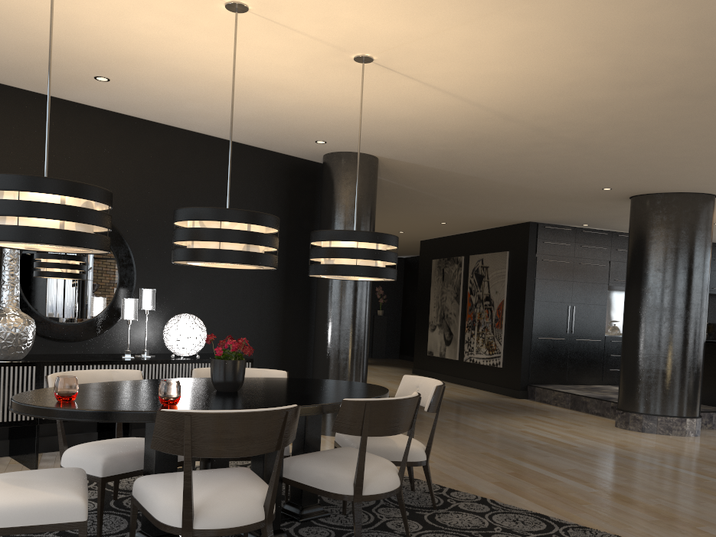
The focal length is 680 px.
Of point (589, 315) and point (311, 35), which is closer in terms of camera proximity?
point (311, 35)

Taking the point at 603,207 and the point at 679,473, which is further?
the point at 603,207

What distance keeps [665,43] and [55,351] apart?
4647 mm

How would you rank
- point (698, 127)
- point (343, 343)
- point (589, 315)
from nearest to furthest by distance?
point (698, 127) < point (343, 343) < point (589, 315)

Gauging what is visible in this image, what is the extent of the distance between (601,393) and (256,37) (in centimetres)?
766

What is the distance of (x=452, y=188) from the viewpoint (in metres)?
8.19

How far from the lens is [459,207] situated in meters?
9.58

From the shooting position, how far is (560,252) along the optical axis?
35.0 feet

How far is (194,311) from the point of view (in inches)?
239

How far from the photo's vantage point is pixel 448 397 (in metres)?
9.97

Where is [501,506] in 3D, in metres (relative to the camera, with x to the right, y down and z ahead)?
(0.92, 1.53, 4.22)

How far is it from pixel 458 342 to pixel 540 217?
120 inches

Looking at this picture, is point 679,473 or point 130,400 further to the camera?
point 679,473

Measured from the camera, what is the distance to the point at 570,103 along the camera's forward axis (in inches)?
190

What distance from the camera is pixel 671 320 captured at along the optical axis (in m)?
7.61

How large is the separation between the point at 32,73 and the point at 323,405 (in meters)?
3.29

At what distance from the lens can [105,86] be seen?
5005 mm

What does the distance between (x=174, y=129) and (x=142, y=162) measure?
0.44 m

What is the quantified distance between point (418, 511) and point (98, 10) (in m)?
3.34

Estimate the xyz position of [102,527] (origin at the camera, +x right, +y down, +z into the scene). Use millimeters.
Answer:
(-1257, 1268, 3211)

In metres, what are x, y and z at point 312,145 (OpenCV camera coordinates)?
(-0.42, -1.13, 6.43)

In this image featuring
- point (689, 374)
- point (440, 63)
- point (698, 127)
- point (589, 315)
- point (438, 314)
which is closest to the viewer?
point (440, 63)

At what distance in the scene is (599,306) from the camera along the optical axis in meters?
10.9
